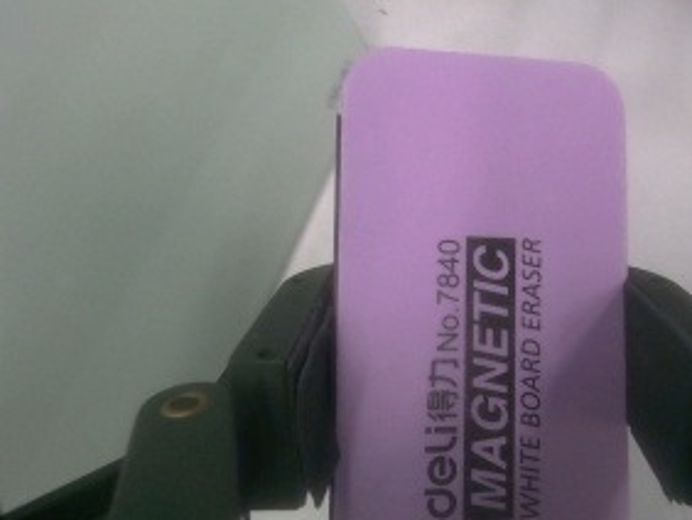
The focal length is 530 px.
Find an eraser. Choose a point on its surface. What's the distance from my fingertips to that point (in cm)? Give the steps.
Where the fingertips would meet: at (467, 307), depth ≈ 11.4 cm
Eraser: at (482, 261), depth ≈ 7.9 cm
Forward = object depth - fingertip depth = 7.9 - 11.4 = -3.5 cm
Right of the fingertips ≈ -0.1 cm
Down from the fingertips ≈ -0.9 cm
Distance = √(forward² + right² + down²) = √((-3.5)² + (-0.1)² + (-0.9)²) = 3.6 cm
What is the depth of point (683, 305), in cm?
7.7
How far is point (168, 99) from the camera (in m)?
0.14
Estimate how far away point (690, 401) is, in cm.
6.8
